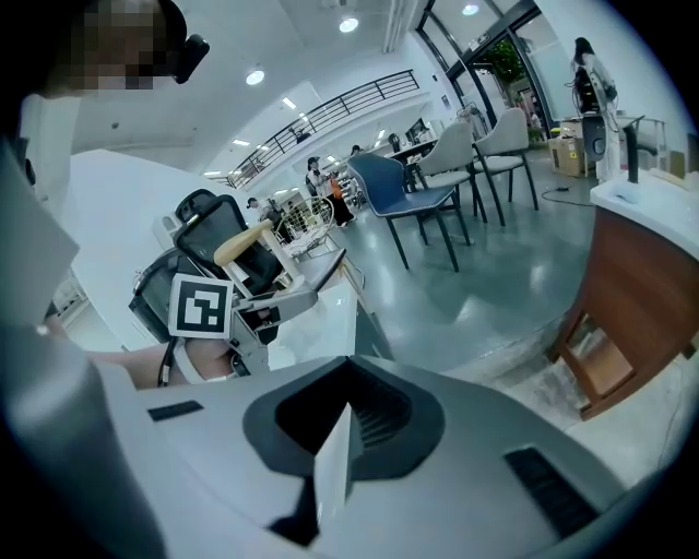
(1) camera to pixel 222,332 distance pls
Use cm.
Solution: Pixel 222,332 sits about 15 centimetres away.
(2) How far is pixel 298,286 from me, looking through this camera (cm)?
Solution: 25 centimetres or so.
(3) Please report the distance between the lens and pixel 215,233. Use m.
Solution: About 0.86 metres from the camera.
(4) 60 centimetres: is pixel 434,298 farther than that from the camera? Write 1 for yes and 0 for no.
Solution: 1
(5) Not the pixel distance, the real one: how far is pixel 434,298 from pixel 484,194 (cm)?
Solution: They're about 172 centimetres apart.
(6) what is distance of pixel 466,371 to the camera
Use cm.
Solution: 47 centimetres.
